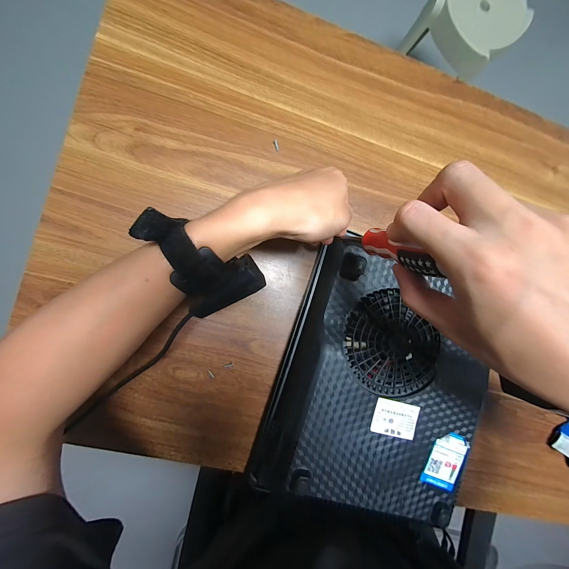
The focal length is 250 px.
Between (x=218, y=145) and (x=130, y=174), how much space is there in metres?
0.11

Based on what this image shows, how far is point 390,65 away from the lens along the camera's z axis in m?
0.35

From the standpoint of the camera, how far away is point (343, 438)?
0.969 feet

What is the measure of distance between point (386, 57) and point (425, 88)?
2.74 inches

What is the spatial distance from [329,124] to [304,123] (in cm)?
3.4

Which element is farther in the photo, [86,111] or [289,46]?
[289,46]

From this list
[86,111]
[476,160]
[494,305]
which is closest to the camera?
[494,305]

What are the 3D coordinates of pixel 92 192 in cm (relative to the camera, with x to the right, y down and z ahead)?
(-22.5, -10.8, 29.8)

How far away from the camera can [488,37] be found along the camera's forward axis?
2.391 ft

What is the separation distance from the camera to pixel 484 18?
0.73m

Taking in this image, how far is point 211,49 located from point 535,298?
0.41 meters

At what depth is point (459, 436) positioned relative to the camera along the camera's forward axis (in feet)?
1.03

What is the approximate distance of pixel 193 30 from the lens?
314mm

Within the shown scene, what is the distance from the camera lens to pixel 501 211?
0.12m

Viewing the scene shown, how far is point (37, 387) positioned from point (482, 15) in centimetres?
124.3

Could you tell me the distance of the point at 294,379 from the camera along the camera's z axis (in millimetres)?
315

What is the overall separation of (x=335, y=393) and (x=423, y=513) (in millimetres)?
189

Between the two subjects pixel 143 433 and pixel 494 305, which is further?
pixel 143 433

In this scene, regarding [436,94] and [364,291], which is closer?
[364,291]

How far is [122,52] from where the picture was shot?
0.30 meters

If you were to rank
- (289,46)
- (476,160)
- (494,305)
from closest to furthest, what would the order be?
(494,305) < (289,46) < (476,160)

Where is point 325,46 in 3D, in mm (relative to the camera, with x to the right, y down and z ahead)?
(54, -317, 339)

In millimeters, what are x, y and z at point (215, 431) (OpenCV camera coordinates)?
(-89, 190, 329)
